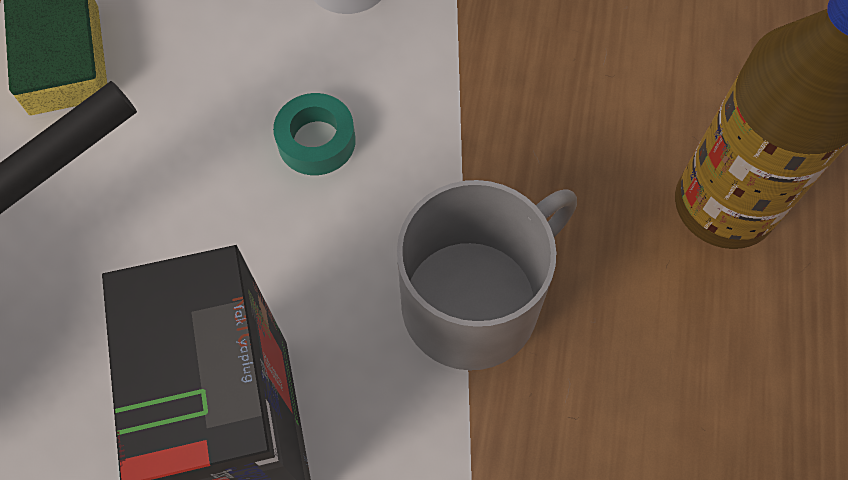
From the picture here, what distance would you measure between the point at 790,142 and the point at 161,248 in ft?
1.267

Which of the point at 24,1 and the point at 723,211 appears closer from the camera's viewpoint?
the point at 723,211

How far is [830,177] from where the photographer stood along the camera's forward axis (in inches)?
22.91

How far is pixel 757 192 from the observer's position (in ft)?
1.610

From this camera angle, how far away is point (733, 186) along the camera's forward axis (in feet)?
1.634

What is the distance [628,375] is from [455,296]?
117 millimetres

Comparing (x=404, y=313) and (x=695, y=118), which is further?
(x=695, y=118)

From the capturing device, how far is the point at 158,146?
0.594 m

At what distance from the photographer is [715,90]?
0.611 metres

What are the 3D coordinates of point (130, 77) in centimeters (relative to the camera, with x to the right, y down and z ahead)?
(-21.2, -11.8, 61.8)

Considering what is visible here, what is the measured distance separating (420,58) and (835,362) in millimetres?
344

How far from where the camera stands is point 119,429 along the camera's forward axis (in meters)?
0.360

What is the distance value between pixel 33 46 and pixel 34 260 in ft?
0.495

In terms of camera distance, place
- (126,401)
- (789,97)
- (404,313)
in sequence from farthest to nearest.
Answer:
1. (404,313)
2. (789,97)
3. (126,401)

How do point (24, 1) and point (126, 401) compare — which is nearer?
point (126, 401)

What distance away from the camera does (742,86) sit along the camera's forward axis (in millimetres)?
452

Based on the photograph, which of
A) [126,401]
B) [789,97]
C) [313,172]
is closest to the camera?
[126,401]

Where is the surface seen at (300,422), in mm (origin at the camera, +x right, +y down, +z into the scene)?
(-74, 110, 513)

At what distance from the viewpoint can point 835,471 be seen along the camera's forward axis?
0.502m

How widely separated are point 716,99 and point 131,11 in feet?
1.428

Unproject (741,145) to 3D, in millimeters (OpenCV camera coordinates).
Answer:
(174, -52, 469)

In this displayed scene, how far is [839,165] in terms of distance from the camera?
23.05 inches

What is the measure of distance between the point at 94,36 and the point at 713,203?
0.438 metres
